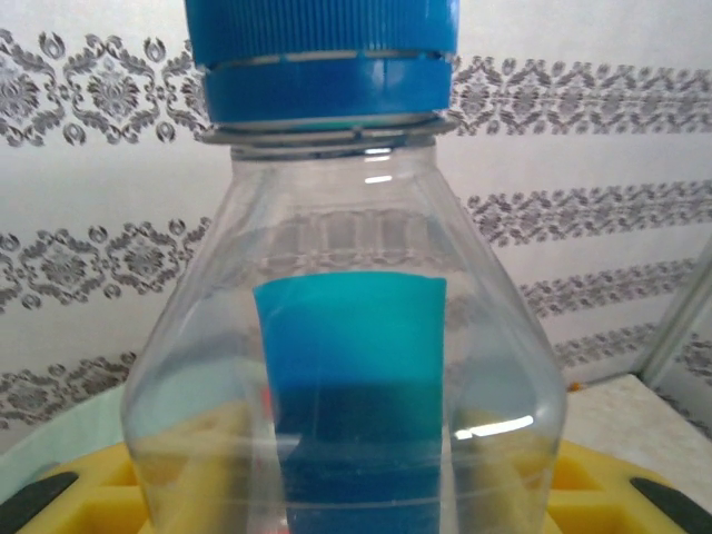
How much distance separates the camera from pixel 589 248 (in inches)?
23.09

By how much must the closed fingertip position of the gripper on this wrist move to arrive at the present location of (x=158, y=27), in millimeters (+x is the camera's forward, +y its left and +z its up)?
(194, 127, 196)

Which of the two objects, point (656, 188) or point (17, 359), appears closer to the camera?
point (17, 359)

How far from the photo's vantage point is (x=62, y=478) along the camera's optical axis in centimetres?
6.2

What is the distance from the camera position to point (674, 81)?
0.478 m

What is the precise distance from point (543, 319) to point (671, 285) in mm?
265

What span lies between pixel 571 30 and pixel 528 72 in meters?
0.052

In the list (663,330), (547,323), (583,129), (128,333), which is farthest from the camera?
(663,330)

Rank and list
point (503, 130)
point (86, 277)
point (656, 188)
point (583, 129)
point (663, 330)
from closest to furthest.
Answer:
point (86, 277)
point (503, 130)
point (583, 129)
point (656, 188)
point (663, 330)

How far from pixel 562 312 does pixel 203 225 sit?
52.7cm

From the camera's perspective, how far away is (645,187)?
55.8 cm

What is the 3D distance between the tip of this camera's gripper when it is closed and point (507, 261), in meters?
0.492

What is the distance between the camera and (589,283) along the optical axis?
630mm

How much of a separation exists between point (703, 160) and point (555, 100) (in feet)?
0.954

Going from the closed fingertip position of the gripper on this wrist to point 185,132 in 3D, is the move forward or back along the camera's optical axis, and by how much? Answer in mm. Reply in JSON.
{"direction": "forward", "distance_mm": 235}

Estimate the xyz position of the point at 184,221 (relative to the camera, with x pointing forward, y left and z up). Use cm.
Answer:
(36.6, 13.8, 4.1)

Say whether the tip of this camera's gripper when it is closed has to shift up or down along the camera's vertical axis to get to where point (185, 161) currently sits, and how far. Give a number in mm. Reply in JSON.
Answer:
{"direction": "up", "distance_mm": 119}

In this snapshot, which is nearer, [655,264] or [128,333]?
[128,333]

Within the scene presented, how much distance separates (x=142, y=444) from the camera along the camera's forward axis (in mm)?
69

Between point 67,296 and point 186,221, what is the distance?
0.117 metres

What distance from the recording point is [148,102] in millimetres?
309

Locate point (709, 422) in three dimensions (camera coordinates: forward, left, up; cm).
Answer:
(74.2, -61.8, -26.0)

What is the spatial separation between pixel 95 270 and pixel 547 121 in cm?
45.1

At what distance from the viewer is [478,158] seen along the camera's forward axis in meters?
0.441

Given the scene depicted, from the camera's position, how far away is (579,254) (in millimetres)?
585

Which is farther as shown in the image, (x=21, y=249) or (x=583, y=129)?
(x=583, y=129)

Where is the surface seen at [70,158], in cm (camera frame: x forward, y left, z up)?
(30.9, 19.9, 8.0)
